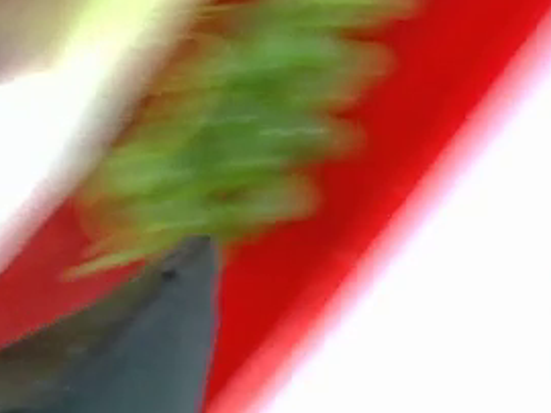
what is distance between the point at (545, 41) and the pale stalk vegetable seen at (43, 121)
A rough figure will do. Spell it out.

Seven inches

what is distance between the point at (188, 17) and the point at (417, 1)
A rough figure will do. Spell it out.

Four inches

what is distance between the point at (292, 84) and the point at (133, 293)
A rough figure will do. Spell it out.

Eight inches

what is distance between the point at (366, 84) and the point at (360, 219)
A rough figure will do. Spell it out.

Three inches

